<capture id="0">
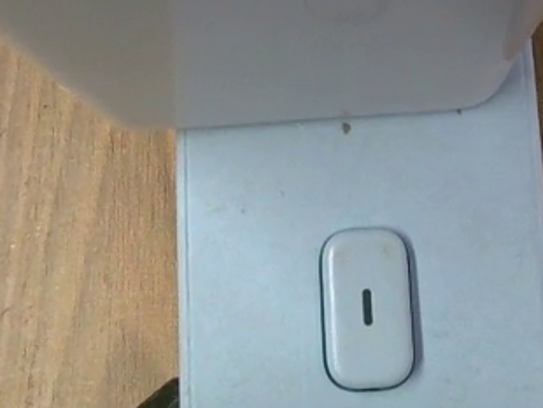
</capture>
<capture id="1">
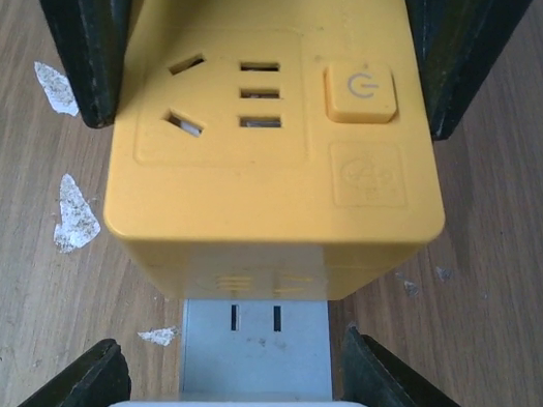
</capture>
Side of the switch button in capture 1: right.
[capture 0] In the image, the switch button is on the right.
